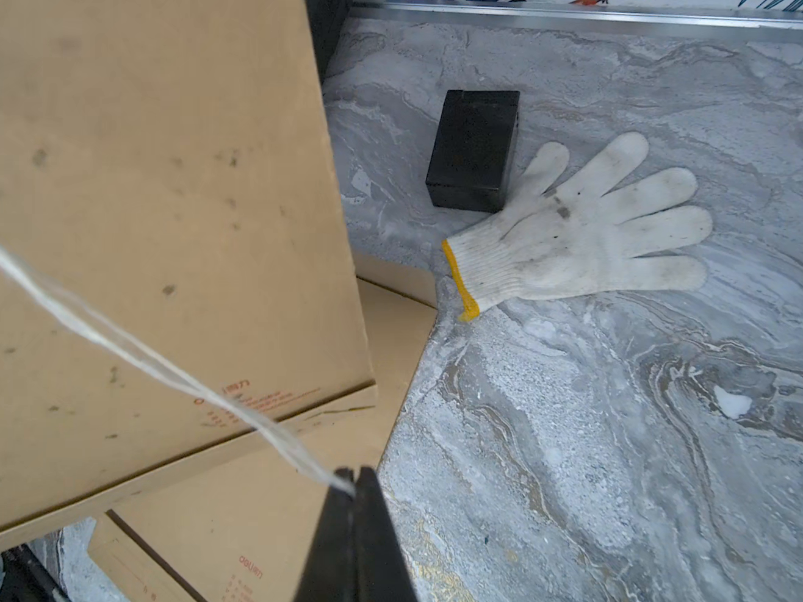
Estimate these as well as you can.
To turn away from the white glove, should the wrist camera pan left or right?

left

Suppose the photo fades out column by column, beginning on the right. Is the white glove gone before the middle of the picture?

yes

